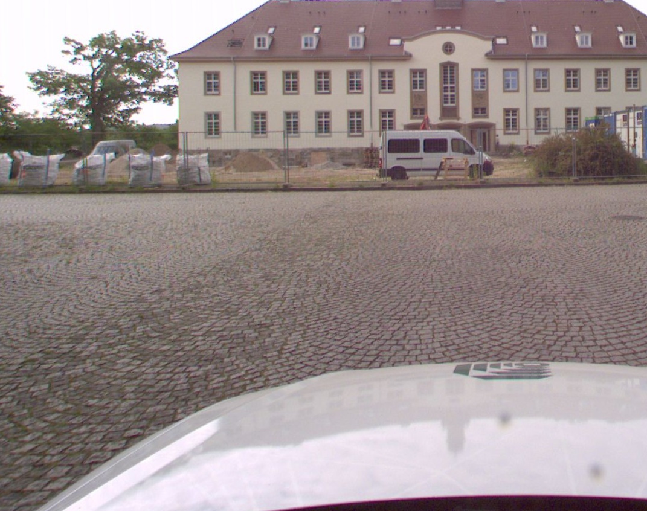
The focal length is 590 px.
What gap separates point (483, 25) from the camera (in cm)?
5421

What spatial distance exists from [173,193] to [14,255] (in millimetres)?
11083

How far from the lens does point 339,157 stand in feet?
184

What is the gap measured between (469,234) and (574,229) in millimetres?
1822

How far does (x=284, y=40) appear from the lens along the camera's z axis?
57173 mm

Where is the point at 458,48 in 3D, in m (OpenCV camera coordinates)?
(12.18, -18.80, 51.71)

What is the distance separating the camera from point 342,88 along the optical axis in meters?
54.8

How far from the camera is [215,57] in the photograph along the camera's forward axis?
5631 centimetres

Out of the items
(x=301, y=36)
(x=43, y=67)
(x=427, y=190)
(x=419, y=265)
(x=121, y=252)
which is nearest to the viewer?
(x=419, y=265)

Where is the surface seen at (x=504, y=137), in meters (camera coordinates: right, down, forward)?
(16.71, -10.48, 52.28)

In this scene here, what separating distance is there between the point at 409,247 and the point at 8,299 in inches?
176

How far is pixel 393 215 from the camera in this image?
40.6 ft

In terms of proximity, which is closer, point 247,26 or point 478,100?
point 478,100

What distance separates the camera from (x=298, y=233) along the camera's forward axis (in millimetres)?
10849

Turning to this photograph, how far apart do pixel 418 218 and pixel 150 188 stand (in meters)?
13.9

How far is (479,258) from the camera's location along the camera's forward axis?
24.6 feet

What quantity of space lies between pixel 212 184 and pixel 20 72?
73.2 metres

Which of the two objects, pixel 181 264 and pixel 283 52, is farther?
pixel 283 52

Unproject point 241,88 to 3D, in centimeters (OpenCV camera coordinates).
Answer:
(-730, -1526, 5681)

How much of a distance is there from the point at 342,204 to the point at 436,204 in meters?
2.37

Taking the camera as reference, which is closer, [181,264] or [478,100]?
[181,264]

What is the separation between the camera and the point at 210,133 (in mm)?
58421

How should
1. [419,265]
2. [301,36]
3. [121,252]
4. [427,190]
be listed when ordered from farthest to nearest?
[301,36], [427,190], [121,252], [419,265]
